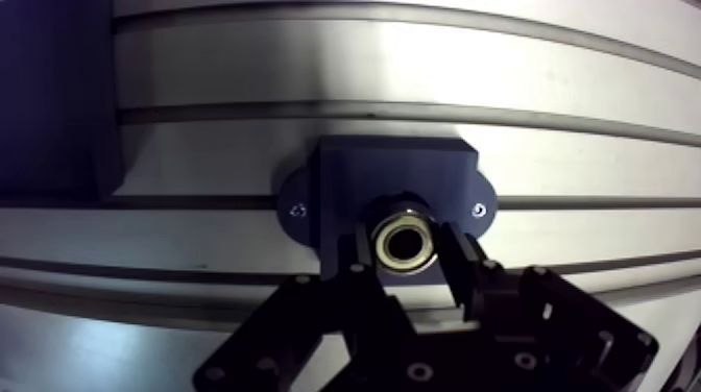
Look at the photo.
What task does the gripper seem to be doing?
It seems to be placing a metal ring-shaped part into the blue fixture or taking it out.

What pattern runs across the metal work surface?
Long parallel grooves

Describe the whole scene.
A black two-fingered gripper reaches in from the bottom of the view, with a shiny metal ring-shaped part at its fingertips. Behind the ring is a dark blue block-like fixture with rounded tabs and a screw on each side, mounted on a silver grooved surface. Part of another dark blue object is visible at the upper left.

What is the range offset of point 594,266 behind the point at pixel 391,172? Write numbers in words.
Six centimetres.

